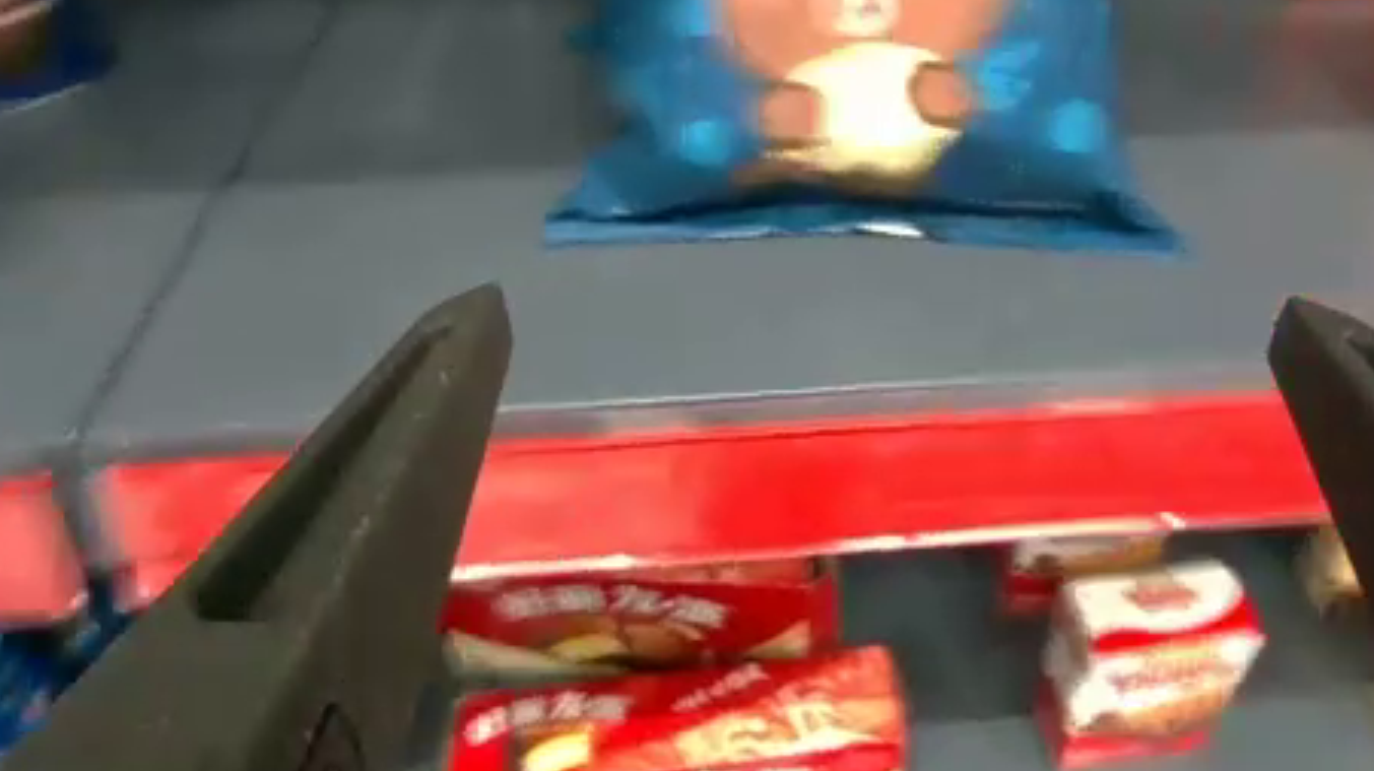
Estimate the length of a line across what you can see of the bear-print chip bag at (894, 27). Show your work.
Physical size ≈ 16.1 cm
Opposite edges: (595, 27), (1110, 27)
Apparent size = 1110 − 595 = 515 px
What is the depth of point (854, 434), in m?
0.282
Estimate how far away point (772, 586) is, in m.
0.577
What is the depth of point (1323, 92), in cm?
41.4
